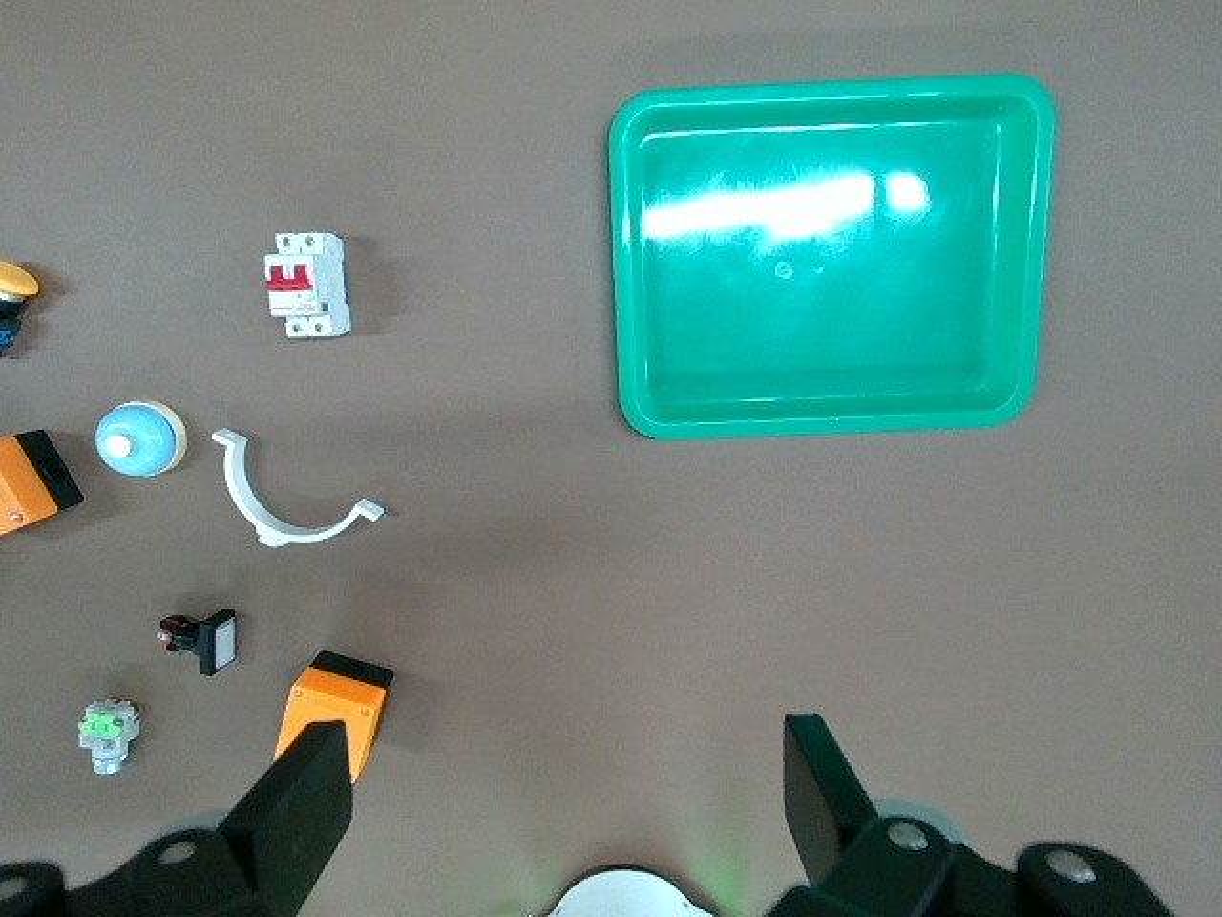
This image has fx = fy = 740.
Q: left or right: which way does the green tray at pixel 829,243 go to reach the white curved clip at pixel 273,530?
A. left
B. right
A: A. left
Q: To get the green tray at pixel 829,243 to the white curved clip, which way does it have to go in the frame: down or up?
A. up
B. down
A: B. down
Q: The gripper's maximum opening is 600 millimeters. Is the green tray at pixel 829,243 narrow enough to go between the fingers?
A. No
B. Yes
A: B. Yes
